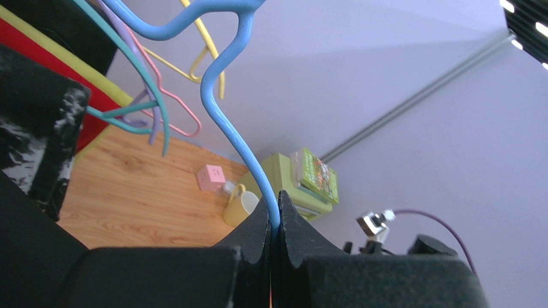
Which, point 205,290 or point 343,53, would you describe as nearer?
point 205,290

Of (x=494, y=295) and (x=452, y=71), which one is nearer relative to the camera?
(x=494, y=295)

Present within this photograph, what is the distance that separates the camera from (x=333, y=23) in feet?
2.36

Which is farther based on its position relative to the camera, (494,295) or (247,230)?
(494,295)

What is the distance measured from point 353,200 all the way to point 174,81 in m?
0.73

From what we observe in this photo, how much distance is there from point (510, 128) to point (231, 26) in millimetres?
816

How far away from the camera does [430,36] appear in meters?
0.82

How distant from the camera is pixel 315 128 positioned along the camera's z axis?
103.7 cm

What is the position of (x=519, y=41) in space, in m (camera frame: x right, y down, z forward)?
(0.758, -0.363, 0.865)

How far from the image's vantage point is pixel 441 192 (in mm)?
849

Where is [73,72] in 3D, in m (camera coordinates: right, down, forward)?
(-0.217, -0.090, 0.292)

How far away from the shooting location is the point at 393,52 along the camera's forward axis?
840 millimetres

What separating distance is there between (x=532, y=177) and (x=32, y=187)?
1.02m

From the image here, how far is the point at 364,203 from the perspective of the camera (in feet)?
3.30

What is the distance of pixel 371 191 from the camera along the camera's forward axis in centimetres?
100.3

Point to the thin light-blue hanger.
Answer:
[226,125]

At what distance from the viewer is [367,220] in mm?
504

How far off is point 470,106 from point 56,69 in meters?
1.02
